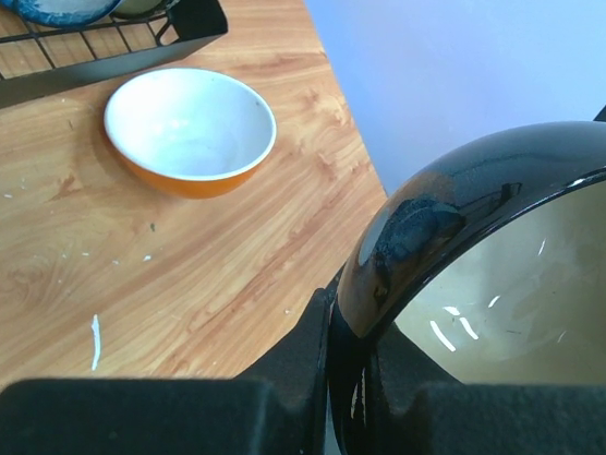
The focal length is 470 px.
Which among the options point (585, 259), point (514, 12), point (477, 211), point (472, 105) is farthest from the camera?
point (472, 105)

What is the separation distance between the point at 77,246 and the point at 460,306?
25.6 centimetres

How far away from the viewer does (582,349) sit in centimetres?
15.2

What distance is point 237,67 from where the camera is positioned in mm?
518

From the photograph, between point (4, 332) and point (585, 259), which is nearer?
point (585, 259)

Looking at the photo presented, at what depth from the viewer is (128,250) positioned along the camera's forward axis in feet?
1.128

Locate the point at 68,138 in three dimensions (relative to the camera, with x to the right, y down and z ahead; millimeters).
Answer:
(-156, -59, 331)

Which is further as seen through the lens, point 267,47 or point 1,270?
point 267,47

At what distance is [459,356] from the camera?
0.498ft

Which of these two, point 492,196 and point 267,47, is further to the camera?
point 267,47

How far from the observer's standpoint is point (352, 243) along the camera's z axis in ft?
2.078

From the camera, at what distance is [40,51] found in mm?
331

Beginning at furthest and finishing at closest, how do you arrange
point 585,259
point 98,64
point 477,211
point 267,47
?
point 267,47, point 98,64, point 585,259, point 477,211

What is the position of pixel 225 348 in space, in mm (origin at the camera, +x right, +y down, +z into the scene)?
(-63, 99, 391)

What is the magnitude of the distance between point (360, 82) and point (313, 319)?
2.327 feet

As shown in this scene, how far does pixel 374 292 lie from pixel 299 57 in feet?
1.990

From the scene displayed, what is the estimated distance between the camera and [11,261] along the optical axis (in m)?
0.279

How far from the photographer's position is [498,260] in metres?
0.142

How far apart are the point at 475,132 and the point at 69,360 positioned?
64.2cm

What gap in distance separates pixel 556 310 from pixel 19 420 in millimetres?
157

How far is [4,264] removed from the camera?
277 mm

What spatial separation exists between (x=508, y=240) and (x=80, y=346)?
0.262 m

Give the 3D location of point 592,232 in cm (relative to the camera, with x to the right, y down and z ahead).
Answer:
(8.7, 0.2, 13.2)
